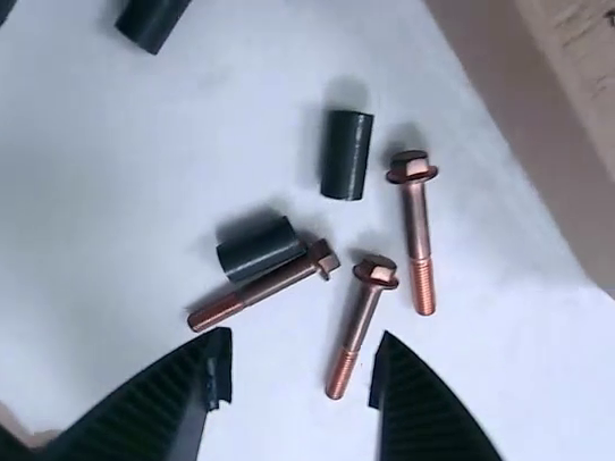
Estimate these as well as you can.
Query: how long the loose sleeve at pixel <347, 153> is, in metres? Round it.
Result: I'd say 0.03m.
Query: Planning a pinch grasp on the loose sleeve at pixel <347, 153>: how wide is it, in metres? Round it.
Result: 0.02m
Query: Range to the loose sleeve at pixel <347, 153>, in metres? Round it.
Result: 0.19m.
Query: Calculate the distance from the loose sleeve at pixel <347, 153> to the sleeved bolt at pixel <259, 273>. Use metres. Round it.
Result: Close to 0.06m.
